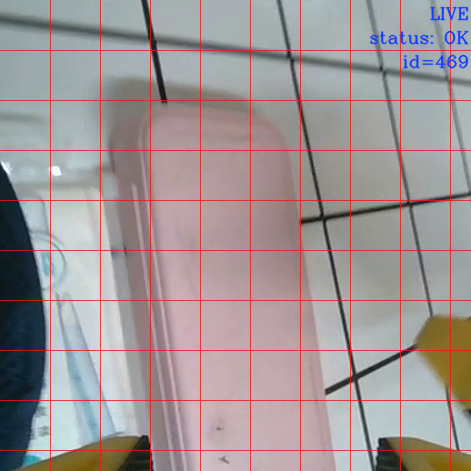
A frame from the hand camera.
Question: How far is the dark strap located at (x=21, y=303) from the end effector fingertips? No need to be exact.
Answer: 12 centimeters

